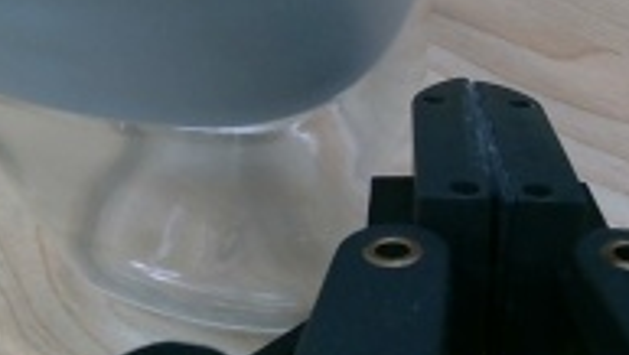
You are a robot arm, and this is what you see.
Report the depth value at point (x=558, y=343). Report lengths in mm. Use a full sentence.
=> Point (x=558, y=343) lies at roughly 78 mm from the camera.
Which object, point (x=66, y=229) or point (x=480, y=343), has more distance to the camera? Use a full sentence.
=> Depth comparison of point (x=66, y=229) and point (x=480, y=343): the farther is point (x=66, y=229).
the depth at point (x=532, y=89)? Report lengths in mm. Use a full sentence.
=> The picture puts point (x=532, y=89) at a depth of 178 mm.
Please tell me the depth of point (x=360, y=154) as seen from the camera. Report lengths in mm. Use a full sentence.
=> Point (x=360, y=154) lies at roughly 172 mm from the camera.
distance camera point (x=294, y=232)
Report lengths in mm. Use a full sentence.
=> Along the camera's viewing axis, point (x=294, y=232) is 159 mm out.
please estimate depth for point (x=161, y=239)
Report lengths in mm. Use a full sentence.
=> Point (x=161, y=239) sits 162 mm from the camera.
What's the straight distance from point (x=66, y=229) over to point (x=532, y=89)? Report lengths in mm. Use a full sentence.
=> Point (x=532, y=89) lies at a distance from point (x=66, y=229) of about 116 mm.
